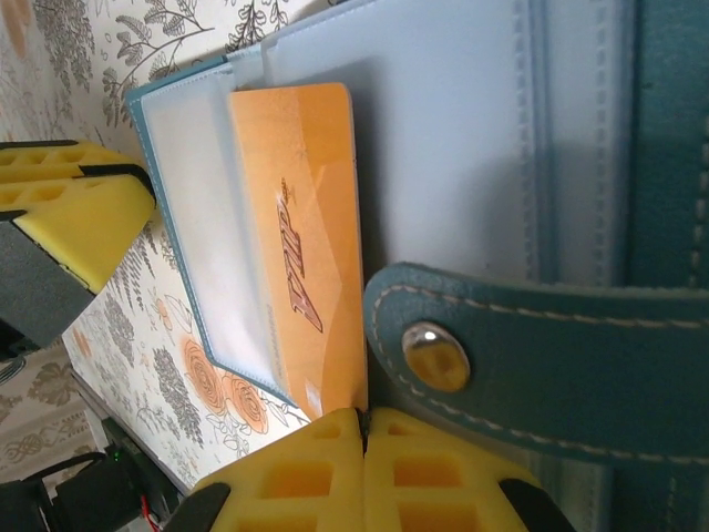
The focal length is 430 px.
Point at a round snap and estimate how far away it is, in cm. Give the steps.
Location: (434, 355)
Edges: (407, 329), (464, 386)
Apparent span = √((464 - 407)² + (386 - 329)²) = 81 px
Actual span ≈ 1.1 cm
Distance from the camera = focal length · actual span / apparent span = 430 · 1.1 / 81 = 5.8 cm
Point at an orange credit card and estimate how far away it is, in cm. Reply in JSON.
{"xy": [294, 135], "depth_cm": 8.3}
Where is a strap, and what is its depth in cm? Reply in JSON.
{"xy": [589, 374], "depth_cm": 5.1}
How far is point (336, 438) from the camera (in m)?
0.077
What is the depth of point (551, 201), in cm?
6.2
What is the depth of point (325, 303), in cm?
9.3
